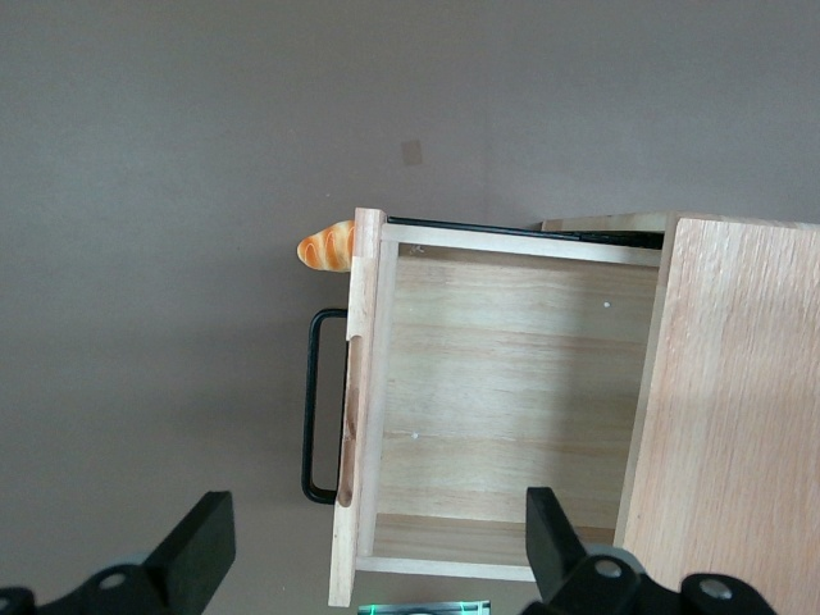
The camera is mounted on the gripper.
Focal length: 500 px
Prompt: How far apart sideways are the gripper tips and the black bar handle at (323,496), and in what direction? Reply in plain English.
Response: For the fingers to line up with the black bar handle at (323,496), the hand should shift 6.3 centimetres left.

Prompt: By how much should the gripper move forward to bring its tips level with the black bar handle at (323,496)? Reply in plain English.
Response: The gripper's remaining advance to be level with the black bar handle at (323,496) is 23.6 centimetres.

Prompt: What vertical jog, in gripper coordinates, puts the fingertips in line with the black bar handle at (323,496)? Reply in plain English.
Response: The gripper's vertical error to the black bar handle at (323,496), expressed in its own frame, is 14.2 centimetres down.

